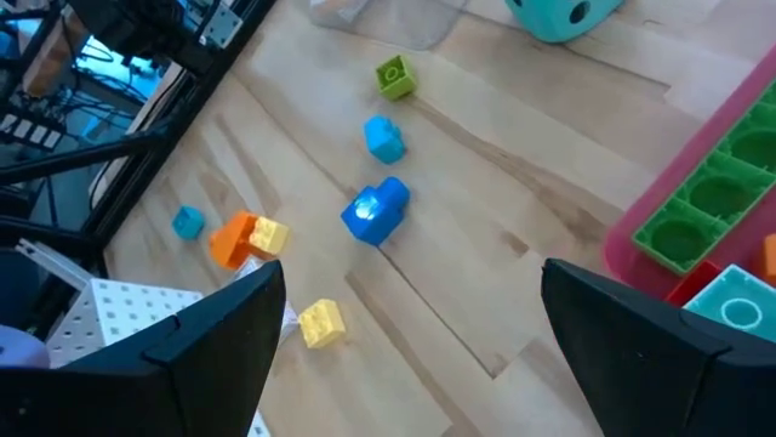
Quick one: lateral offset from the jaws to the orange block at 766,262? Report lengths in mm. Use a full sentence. Taken left-right from the claw, the orange block at 766,262 is located 178mm right.
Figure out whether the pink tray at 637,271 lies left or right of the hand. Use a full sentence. To bring the tool in line with the pink tray, nudge it right.
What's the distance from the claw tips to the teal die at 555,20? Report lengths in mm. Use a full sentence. Measured from the fingertips, the teal die at 555,20 is 267mm away.
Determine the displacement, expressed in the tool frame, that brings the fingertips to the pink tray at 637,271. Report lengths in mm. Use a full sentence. In gripper coordinates, the offset from the fingertips to the pink tray at 637,271 is 148mm right, 64mm down and 124mm forward.
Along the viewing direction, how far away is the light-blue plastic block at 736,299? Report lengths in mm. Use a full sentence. The distance from the camera to the light-blue plastic block at 736,299 is 175mm.
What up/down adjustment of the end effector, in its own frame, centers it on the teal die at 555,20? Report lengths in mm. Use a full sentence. The gripper's vertical error to the teal die at 555,20, expressed in its own frame, is 90mm up.
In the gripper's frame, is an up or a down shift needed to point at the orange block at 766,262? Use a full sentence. In gripper coordinates, the vertical direction toward the orange block at 766,262 is down.
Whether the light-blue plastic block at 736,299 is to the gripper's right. yes
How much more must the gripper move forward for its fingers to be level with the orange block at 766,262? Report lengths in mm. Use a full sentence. Counting only the direction the gripper points, the orange block at 766,262 is ahead of the jaw tips by 78mm.
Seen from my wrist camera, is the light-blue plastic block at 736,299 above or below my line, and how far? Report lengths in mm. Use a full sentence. In the wrist view, the vertical jog that puts the tool tip in line with the light-blue plastic block at 736,299 is 40mm down.
